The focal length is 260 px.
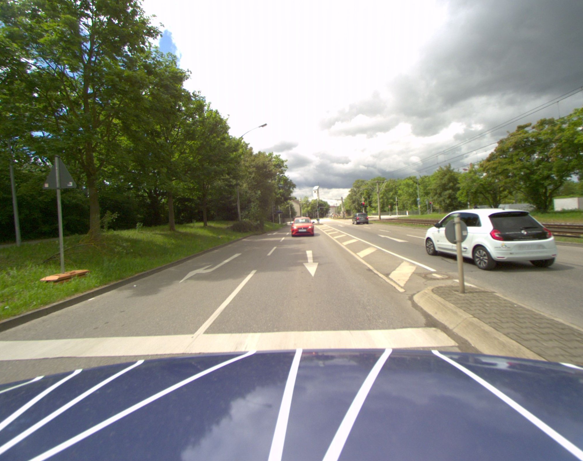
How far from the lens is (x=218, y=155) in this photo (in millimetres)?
15413

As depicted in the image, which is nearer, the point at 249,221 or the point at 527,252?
the point at 527,252

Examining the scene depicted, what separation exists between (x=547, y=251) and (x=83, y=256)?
37.9 ft

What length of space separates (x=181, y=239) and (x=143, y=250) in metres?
3.84

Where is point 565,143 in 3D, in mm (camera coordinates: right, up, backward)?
(19801, 6269, -18167)

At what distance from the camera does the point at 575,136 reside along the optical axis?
1928 centimetres

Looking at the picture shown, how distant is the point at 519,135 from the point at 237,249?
26975mm

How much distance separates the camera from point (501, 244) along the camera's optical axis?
578 centimetres

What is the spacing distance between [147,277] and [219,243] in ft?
27.2

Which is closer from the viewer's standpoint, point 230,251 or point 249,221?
point 230,251

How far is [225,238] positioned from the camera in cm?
1871

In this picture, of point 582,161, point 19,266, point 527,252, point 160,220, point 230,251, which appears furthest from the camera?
point 160,220

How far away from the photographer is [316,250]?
495 inches

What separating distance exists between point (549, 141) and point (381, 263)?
80.7 ft

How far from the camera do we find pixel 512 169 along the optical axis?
21803mm

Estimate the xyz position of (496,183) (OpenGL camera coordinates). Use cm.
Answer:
(2163, 502, -2703)

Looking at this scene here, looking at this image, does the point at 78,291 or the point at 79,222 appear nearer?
the point at 78,291

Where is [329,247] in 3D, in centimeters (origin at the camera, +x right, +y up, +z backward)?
(189, -82, -1328)

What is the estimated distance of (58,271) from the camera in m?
6.35

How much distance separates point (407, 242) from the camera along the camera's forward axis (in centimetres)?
1371

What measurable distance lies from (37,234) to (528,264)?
21.1m

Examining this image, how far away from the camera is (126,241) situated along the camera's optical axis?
12.5 metres

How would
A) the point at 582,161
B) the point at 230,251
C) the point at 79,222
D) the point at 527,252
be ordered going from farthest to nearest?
the point at 582,161 > the point at 79,222 > the point at 230,251 > the point at 527,252
